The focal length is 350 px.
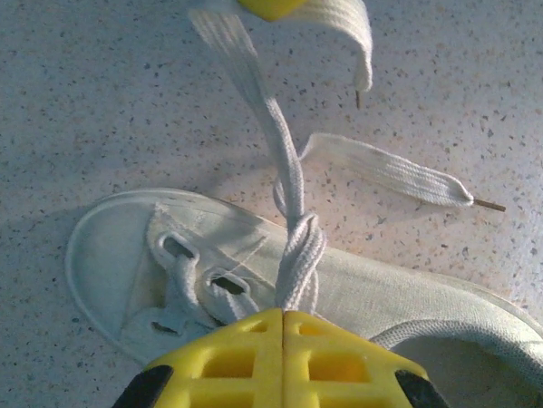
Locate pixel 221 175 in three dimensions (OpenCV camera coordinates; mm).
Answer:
(-31, -18, 221)

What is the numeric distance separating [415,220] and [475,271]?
43 mm

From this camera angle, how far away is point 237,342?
0.073 metres

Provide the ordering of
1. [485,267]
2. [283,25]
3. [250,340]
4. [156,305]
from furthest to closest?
[283,25] → [485,267] → [156,305] → [250,340]

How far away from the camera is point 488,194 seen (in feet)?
0.654

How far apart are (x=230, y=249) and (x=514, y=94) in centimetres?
18.8

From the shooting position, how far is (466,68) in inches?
8.22

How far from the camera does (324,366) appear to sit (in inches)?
2.80

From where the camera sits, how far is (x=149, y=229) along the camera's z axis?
0.175 meters

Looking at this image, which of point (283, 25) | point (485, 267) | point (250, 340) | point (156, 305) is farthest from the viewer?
point (283, 25)

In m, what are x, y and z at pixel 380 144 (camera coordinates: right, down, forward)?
(0.065, -0.036, 0.210)

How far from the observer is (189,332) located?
0.520 feet

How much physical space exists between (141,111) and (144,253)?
0.345 ft

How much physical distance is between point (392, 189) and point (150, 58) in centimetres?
17.9

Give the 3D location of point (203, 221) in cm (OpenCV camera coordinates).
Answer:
(-3.3, 0.9, 17.4)

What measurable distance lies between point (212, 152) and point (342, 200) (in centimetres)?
8.6

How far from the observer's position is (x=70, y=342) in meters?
0.221

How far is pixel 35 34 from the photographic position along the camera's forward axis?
24.9 cm

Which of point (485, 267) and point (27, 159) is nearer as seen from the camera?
point (485, 267)

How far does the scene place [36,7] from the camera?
0.252 meters

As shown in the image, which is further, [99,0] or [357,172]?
[99,0]

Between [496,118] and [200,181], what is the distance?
0.595ft
